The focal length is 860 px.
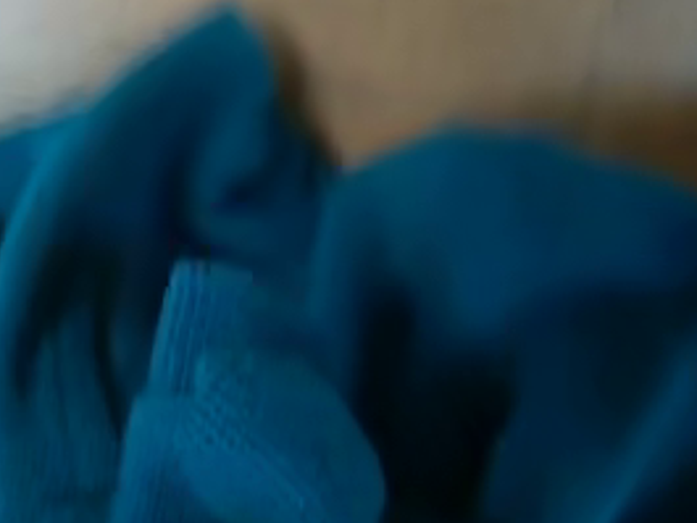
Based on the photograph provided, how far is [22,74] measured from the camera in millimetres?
219

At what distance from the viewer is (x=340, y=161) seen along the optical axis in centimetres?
23.7

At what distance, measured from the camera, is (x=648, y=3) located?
241 millimetres

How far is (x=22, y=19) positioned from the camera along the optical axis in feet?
0.706

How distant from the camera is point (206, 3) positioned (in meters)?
0.222

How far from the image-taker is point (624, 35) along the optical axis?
0.242 metres

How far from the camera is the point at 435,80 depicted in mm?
236

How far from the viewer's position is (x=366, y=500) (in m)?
0.086

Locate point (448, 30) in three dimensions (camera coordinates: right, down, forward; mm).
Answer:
(27, -63, 234)

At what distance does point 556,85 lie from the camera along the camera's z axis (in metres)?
0.242
